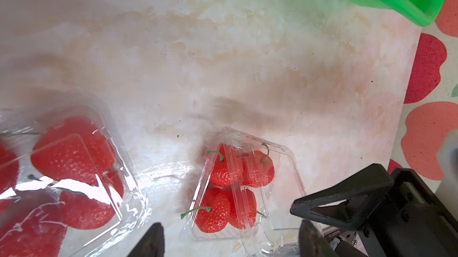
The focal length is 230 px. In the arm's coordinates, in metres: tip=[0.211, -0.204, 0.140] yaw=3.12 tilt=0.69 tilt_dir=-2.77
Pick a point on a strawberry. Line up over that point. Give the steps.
Strawberry: at (72, 151)
Going straight down, the gripper lands at: (138, 139)
Gap right in the picture ≈ -0.046 m
Gap up in the picture ≈ 0.015 m, ignoring height (the point only appears below the landing spot because of the viewpoint)
Picture right, in the arm's axes = (cos(yaw), sin(yaw)) = (cos(3.12), sin(3.12)) = (-1.000, 0.022)
Picture up, in the arm's axes = (-sin(yaw), cos(yaw)) = (-0.022, -1.000)
Move = gap right × picture right + gap up × picture up = -0.046 × (-1.000, 0.022) + 0.015 × (-0.022, -1.000) = (0.046, -0.016) m
New position = tip + move = (0.211, -0.204) + (0.046, -0.016) = (0.257, -0.220) m
Length of the move = √(0.046² + (-0.016)²) = 0.049 m
Lined up already (within 0.02 m)? 0.049 ≥ 0.02, so no
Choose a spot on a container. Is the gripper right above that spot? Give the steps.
Container: at (24, 194)
Going straight down, the gripper lands at: (138, 139)
Gap right in the picture ≈ -0.072 m
Gap up in the picture ≈ -0.007 m
Picture right, in the arm's axes = (cos(yaw), sin(yaw)) = (cos(3.12), sin(3.12)) = (-1.000, 0.022)
Picture up, in the arm's axes = (-sin(yaw), cos(yaw)) = (-0.022, -1.000)
Move = gap right × picture right + gap up × picture up = -0.072 × (-1.000, 0.022) + (-0.007) × (-0.022, -1.000) = (0.072, 0.005) m
New position = tip + move = (0.211, -0.204) + (0.072, 0.005) = (0.283, -0.199) m
Length of the move = √(0.072² + 0.005²) = 0.072 m
Lined up (within 0.02 m)? 0.072 ≥ 0.02, so no
